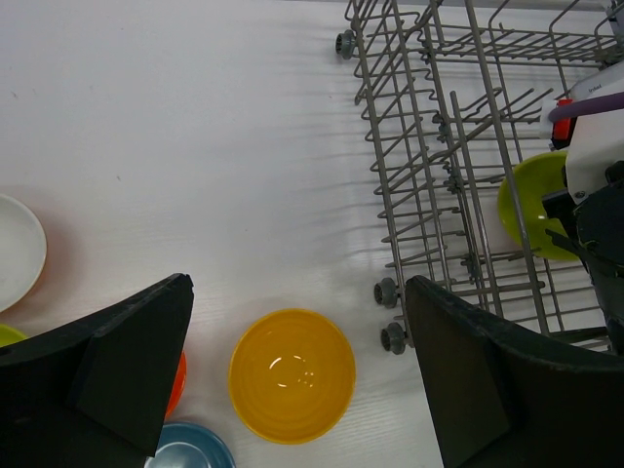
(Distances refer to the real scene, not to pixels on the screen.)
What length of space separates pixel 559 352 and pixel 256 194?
40.2 cm

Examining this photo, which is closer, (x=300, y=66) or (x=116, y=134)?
(x=116, y=134)

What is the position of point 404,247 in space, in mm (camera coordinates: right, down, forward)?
(108, 10, 463)

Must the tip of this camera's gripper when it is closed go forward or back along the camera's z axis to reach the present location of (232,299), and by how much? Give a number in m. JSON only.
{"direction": "forward", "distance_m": 0.268}

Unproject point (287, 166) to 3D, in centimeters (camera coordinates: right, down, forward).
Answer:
(-3.4, -8.9, 46.7)

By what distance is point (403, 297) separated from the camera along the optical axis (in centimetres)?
43.5

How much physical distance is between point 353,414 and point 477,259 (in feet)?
0.753

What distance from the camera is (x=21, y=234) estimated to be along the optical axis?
366 mm

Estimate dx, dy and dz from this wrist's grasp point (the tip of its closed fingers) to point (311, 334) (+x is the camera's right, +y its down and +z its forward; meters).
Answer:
(0.002, 0.082, 0.244)

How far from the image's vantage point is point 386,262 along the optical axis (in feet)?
1.535

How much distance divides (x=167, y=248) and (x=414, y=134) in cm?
32.6

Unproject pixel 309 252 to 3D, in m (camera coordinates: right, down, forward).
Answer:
(-0.006, 0.015, 0.449)

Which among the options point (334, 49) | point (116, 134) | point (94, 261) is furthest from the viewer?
point (334, 49)

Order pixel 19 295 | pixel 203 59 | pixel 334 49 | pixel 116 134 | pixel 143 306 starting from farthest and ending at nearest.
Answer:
pixel 334 49, pixel 203 59, pixel 116 134, pixel 19 295, pixel 143 306

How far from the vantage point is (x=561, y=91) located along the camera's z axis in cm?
57.5

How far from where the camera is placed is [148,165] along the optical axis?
43.1 cm

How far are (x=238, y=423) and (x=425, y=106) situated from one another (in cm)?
44.8

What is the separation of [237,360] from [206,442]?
83 millimetres

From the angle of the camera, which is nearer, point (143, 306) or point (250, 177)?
point (143, 306)

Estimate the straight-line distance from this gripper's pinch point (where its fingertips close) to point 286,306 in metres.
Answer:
0.287

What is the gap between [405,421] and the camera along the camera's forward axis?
0.427 metres

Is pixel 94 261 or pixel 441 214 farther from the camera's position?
pixel 441 214

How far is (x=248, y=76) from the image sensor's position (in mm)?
483

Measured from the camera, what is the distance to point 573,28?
613 mm

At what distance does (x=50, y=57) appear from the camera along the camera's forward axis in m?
0.434

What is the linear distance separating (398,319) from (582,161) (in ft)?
0.880

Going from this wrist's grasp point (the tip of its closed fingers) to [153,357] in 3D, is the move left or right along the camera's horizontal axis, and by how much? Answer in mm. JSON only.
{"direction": "left", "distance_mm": 42}
